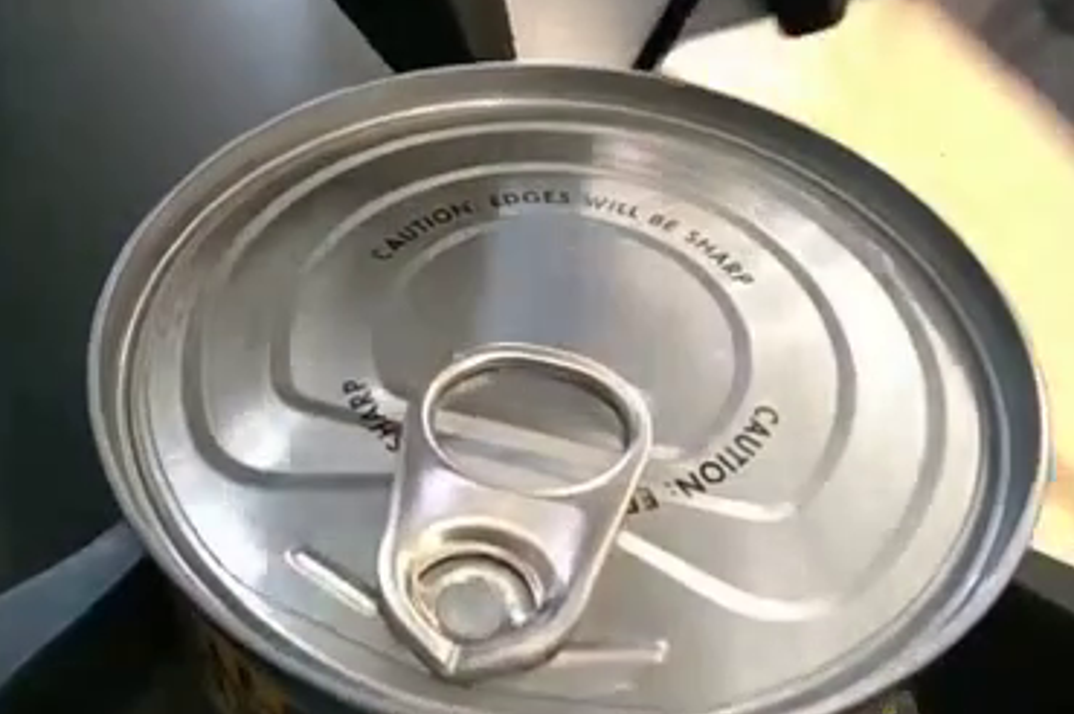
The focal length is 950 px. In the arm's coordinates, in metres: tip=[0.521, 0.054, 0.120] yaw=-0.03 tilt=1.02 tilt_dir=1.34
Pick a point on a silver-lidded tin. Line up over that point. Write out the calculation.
Silver-lidded tin: at (561, 561)
Where the gripper would land: (564, 562)
Offset right in the picture: about -0.014 m
Offset up in the picture: about -0.016 m
Picture right, in the arm's axes = (cos(yaw), sin(yaw)) = (cos(-0.03), sin(-0.03)) = (1.000, -0.030)
Picture up, in the arm's axes = (-sin(yaw), cos(yaw)) = (0.030, 1.000)
Move = offset right * picture right + offset up * picture up = -0.014 * (1.000, -0.030) + (-0.016) * (0.030, 1.000) = (-0.014, -0.016) m
Goal = tip + move = (0.521, 0.054) + (-0.014, -0.016) = (0.507, 0.038) m
Distance to move = sqrt((-0.014)^2 + (-0.016)^2) = 0.021 m
Lined up already (within 0.02 m)? 0.021 >= 0.02, so no
